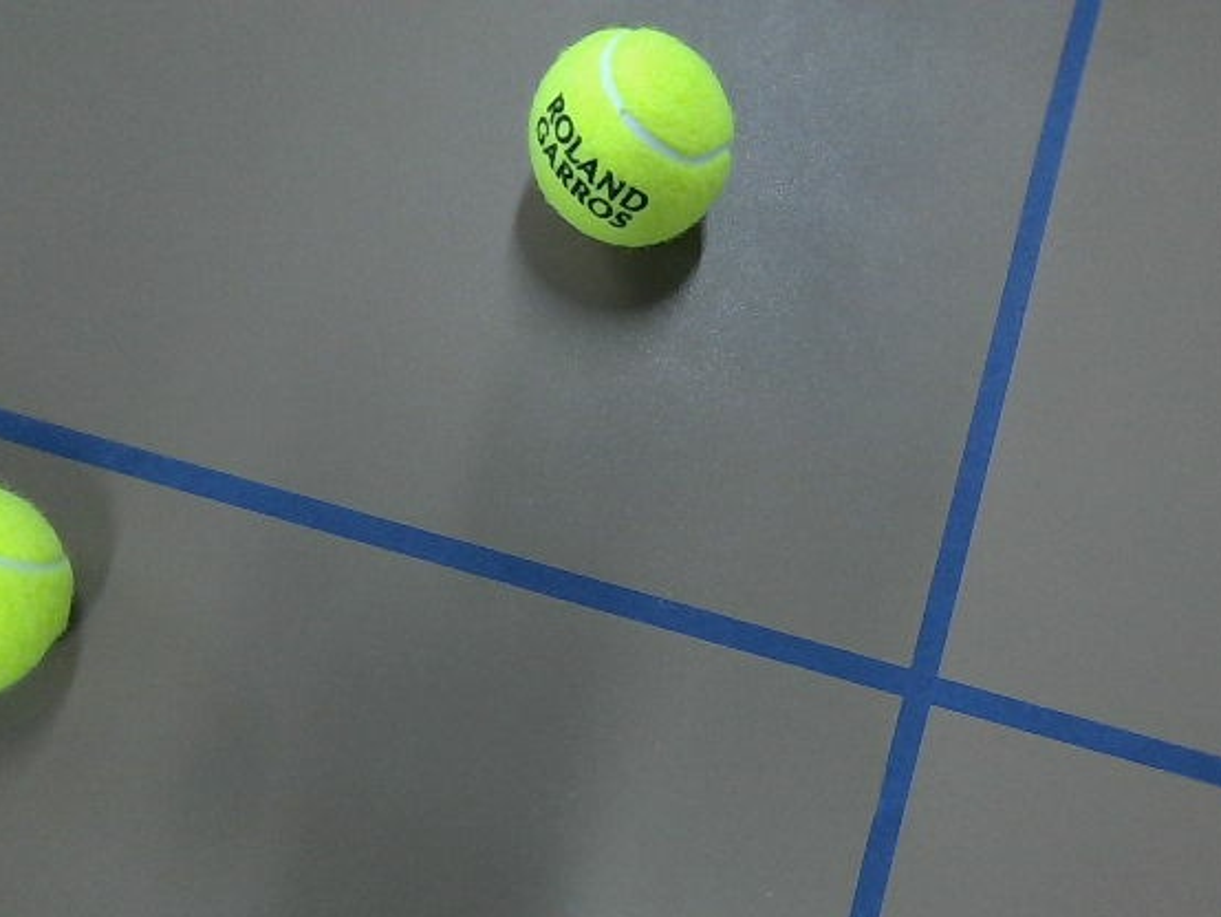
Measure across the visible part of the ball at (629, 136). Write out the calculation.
True span ≈ 6.5 cm
Edges: (530, 136), (732, 136)
Span in the image = 732 − 530 = 202 px
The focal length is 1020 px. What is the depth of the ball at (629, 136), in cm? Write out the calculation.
Distance = focal length × true span ÷ span in the image = 1020 × 6.5 ÷ 202 = 32.8 cm
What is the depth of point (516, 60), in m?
0.379
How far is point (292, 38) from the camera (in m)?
0.374
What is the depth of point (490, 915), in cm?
34.1
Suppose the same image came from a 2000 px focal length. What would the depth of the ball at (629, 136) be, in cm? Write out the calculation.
Distance = focal length × true span ÷ span in the image = 2000 × 6.5 ÷ 202 = 64.4 cm
